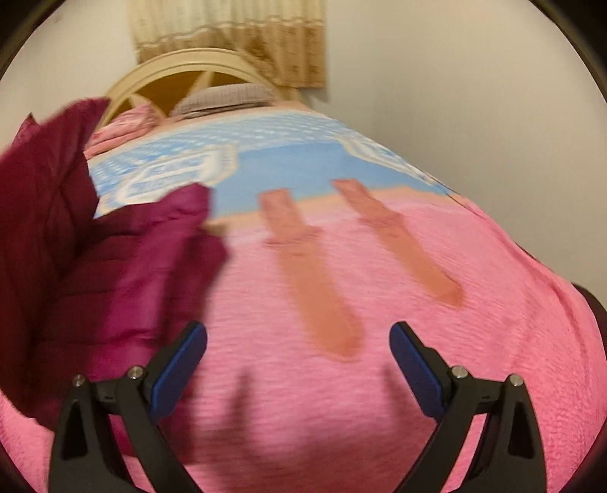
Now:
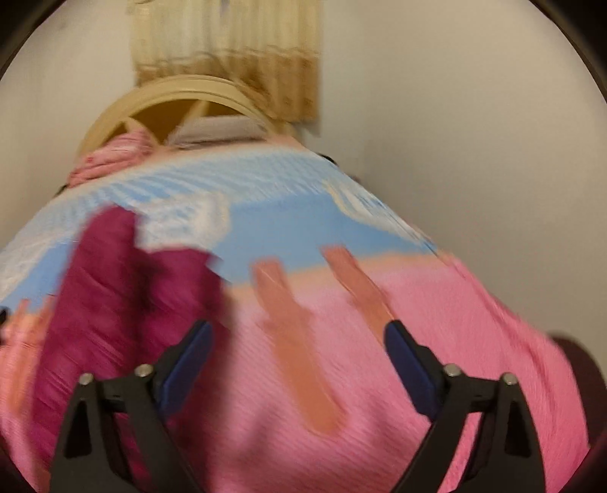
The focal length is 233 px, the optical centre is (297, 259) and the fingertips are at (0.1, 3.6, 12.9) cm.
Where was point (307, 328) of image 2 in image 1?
[317, 244]
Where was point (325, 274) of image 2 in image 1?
[336, 200]
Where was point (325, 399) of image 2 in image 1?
[338, 315]
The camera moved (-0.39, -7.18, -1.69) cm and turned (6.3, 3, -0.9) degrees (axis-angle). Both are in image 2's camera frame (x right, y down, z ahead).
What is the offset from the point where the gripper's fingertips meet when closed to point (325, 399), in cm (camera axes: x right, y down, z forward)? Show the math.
Same point in image 1: (338, 315)
Lens distortion: too large to triangulate
Depth ~ 20.1 cm
Right of the camera ~ 2.8 cm
Down from the camera ~ 14.1 cm
From the fingertips = (right, down, depth) - fingertips = (2.8, 14.1, 20.1) - (0.1, 3.6, 12.9) = (2.7, 10.5, 7.2) cm
Would the fingertips close on that exact spot? no
